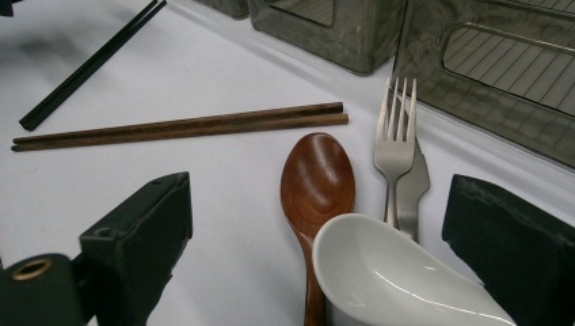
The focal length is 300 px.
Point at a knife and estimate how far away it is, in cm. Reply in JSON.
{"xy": [414, 184], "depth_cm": 16.5}
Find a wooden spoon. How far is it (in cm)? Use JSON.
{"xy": [318, 181], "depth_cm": 16.0}
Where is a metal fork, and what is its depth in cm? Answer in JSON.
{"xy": [393, 140], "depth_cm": 18.8}
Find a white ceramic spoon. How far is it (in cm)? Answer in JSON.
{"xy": [388, 284], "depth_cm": 12.2}
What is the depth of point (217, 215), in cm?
16.8
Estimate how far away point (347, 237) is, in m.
0.123
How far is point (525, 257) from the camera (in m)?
0.063
